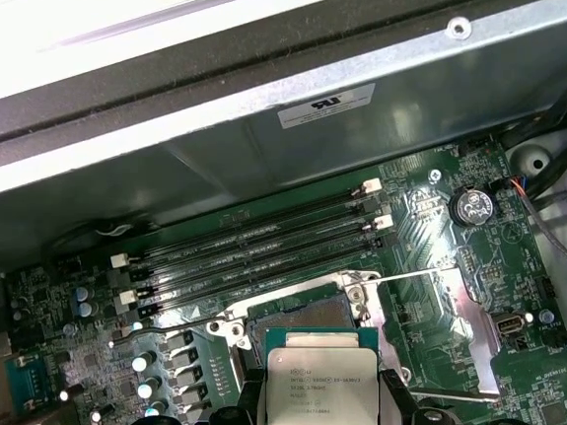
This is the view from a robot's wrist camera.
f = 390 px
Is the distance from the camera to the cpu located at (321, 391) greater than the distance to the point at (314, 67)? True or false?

True

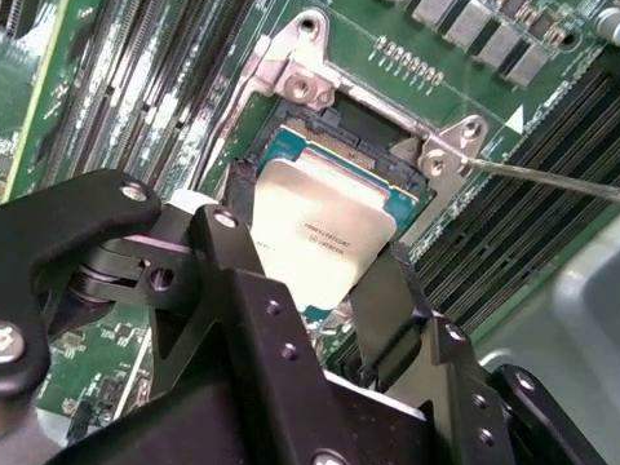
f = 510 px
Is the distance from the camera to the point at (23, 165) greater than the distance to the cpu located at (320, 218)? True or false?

False

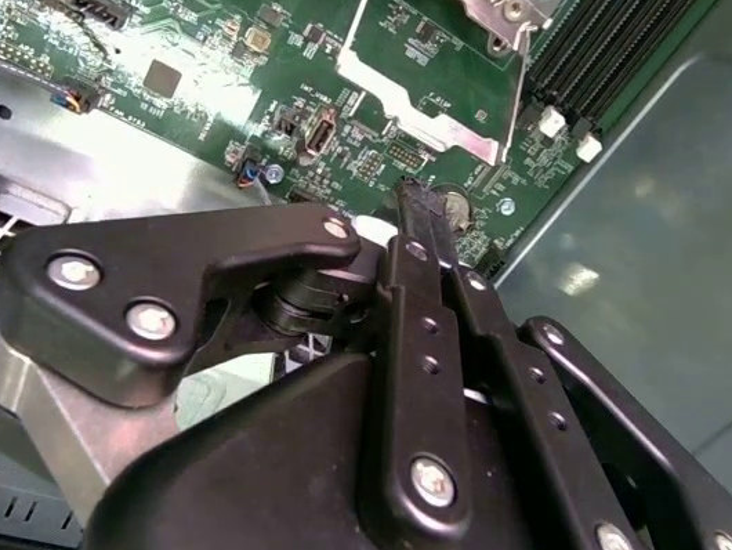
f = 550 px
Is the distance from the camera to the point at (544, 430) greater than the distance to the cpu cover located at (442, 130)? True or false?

False

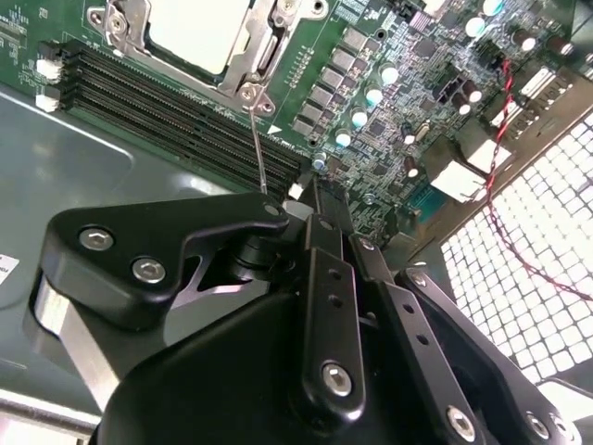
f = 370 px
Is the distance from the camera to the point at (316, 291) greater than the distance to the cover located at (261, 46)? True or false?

False

